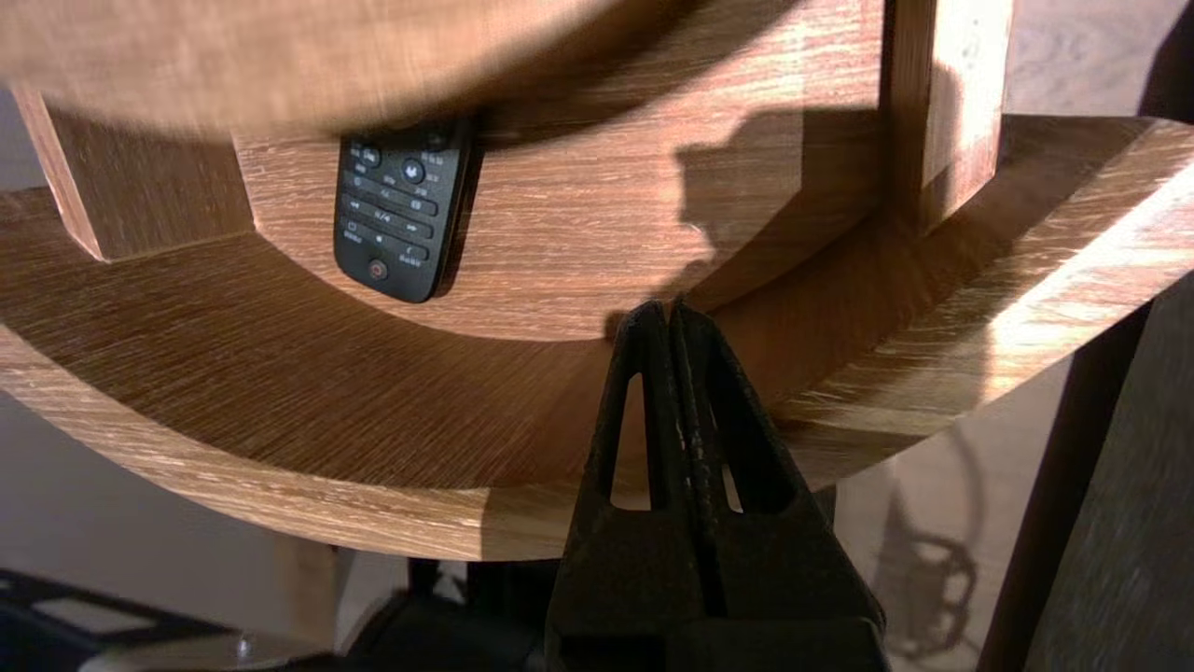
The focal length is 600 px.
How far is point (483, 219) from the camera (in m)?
0.221
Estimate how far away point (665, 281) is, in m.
0.204
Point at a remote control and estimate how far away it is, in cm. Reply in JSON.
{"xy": [399, 188], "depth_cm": 21.5}
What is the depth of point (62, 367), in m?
0.163
